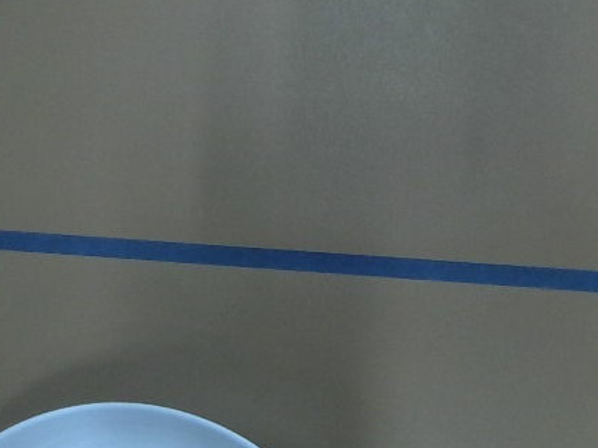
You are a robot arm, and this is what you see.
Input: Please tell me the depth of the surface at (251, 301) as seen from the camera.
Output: The surface at (251, 301) sits about 31.8 cm away.
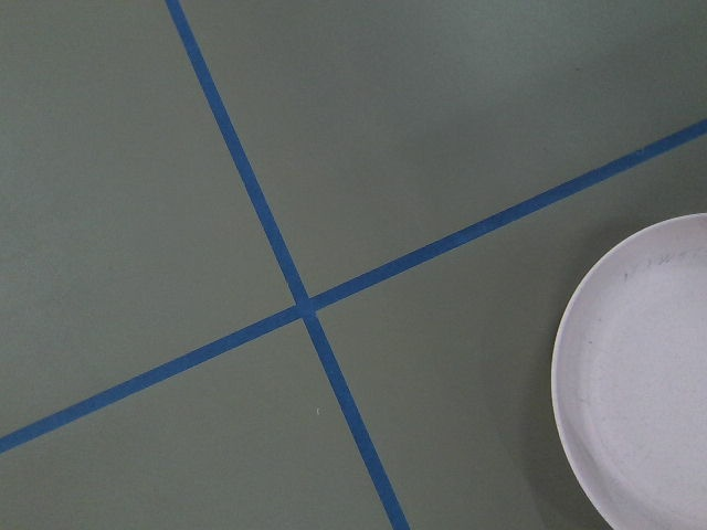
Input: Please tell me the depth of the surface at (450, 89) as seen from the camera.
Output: The surface at (450, 89) sits about 39.0 cm away.
